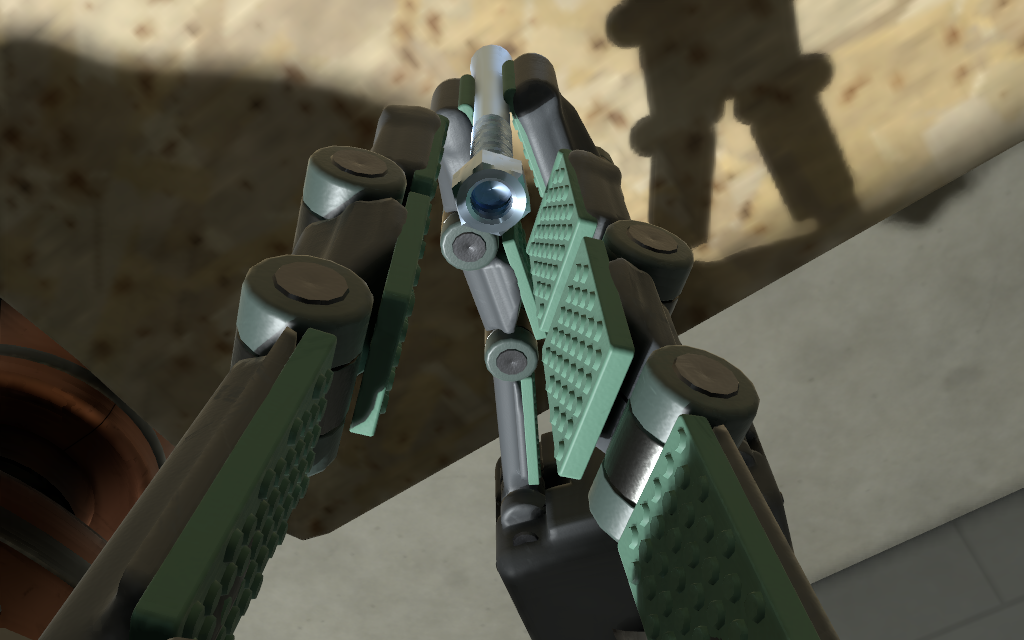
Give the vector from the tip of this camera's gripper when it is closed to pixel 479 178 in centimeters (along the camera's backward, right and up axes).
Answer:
(-0.8, -0.2, 1.1)

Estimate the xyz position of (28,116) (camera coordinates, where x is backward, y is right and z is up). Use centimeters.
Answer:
(-32.5, -17.5, 7.3)

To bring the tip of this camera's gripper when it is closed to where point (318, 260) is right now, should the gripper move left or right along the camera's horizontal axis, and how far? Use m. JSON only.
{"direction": "left", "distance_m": 0.021}

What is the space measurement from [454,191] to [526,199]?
1.4 centimetres

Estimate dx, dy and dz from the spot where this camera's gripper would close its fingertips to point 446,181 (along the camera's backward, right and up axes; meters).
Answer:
(-0.071, -0.013, 0.020)

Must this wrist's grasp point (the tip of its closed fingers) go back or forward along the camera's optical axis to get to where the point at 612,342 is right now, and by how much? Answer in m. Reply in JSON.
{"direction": "back", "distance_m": 0.048}

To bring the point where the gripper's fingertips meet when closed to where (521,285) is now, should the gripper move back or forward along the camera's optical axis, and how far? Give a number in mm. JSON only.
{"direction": "forward", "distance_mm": 82}

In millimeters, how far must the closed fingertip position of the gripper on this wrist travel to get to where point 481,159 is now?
17

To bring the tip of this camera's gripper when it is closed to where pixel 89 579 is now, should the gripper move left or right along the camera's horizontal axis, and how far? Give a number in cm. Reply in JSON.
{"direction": "left", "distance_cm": 3.2}

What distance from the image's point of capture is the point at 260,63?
31.7 centimetres

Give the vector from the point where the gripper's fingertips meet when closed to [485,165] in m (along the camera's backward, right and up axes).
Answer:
(-0.007, -0.001, 0.013)

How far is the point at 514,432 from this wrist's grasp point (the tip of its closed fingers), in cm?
12.8

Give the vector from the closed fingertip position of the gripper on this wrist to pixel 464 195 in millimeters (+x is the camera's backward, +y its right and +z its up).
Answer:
(-10, -5, 8)

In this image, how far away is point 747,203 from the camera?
0.347 meters

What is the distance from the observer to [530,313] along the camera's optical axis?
0.257 meters

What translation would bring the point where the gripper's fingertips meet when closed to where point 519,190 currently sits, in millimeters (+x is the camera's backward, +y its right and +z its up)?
(-9, 6, 8)

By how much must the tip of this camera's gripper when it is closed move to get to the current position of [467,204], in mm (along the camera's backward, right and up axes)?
(-11, -5, 6)

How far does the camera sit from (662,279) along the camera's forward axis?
14.8 cm

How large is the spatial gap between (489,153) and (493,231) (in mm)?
16

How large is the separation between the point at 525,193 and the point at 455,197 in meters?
0.014
